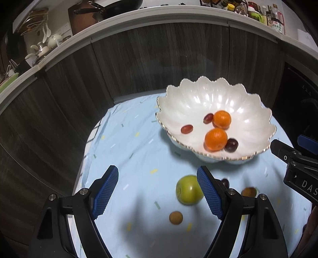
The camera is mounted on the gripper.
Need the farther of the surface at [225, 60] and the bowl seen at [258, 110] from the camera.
the surface at [225, 60]
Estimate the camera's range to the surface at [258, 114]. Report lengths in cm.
approximately 23.4 cm
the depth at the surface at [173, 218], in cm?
approximately 15.2 cm
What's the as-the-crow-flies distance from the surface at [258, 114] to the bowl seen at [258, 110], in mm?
approximately 10 mm
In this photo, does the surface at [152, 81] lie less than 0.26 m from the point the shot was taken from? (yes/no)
no
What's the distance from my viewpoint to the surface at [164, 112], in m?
approximately 0.272 m
